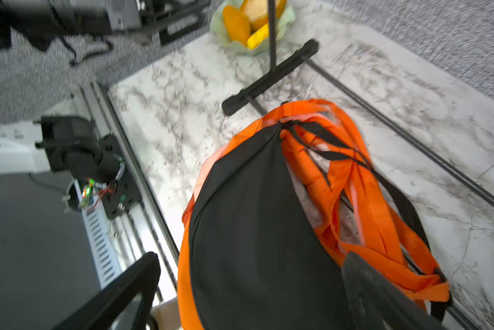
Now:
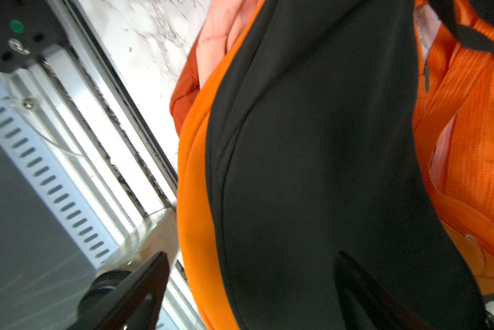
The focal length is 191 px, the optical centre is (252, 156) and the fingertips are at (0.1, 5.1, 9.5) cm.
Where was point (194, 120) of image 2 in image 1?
[187, 215]
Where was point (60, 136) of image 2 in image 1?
[125, 250]
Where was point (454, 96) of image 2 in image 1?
[341, 184]
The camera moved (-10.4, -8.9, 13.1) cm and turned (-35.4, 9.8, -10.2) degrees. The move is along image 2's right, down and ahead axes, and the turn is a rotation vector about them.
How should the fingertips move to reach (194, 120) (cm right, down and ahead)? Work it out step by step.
In image 1: (187, 215)
Lens distortion: small
Corrected for the turn = (187, 215) rotated by (35.4, -9.8, 10.2) degrees = (146, 76)
Shift in x = 146 - 194 = -48 px
Pixels from centre = 146 - 252 = -106 px
Depth = (focal length * move right - pixels from centre * move ahead) / shift = (191 * (-10.4) - (-106) * 13.1) / (-48) = (-1986.4 - (-1388.6)) / (-48) = -597.8 / (-48) = 12.5 cm
Right of the camera: about -3.8 cm
Down from the camera: about -2.2 cm
Offset = (right, down, depth) - fingertips = (-3.8, -2.2, 12.5) - (0.1, 5.1, 9.5) = (-3.9, -7.3, 3.0) cm
Between the fingers? no
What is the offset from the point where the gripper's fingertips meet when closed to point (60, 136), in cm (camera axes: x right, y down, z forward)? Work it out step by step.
In image 1: (125, 250)
Lens distortion: small, but non-square pixels can throw off triangulation
Estimated depth: about 20.5 cm
Right of the camera: about -20.7 cm
Down from the camera: about -2.0 cm
Offset = (right, down, depth) - fingertips = (-20.7, -2.0, 20.5) - (0.1, 5.1, 9.5) = (-20.8, -7.1, 11.0) cm
Between the fingers? no
